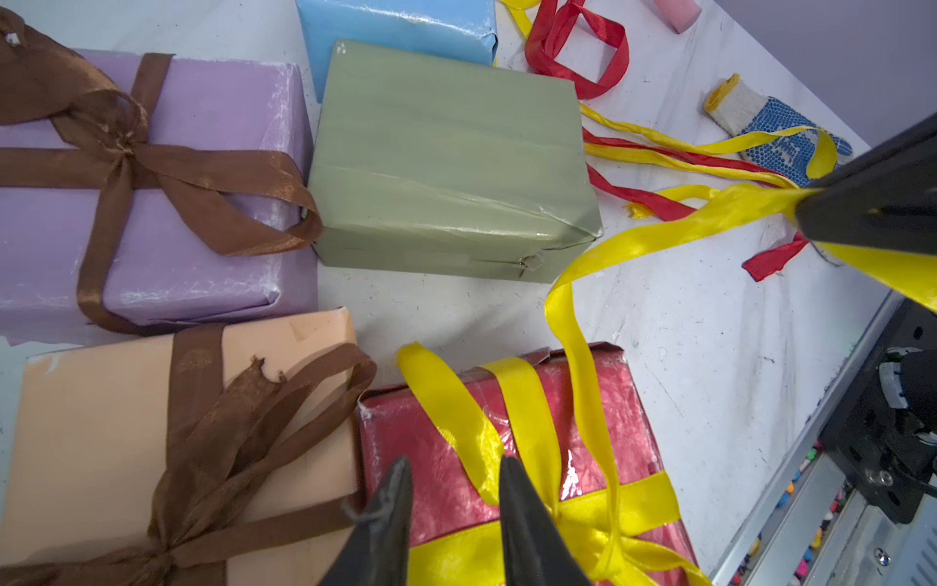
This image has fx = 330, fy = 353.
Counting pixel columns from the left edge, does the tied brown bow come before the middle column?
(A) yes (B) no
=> A
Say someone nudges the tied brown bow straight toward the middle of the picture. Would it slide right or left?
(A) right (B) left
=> A
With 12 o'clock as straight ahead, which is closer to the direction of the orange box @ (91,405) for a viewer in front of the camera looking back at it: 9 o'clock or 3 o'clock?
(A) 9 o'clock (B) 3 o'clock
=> B
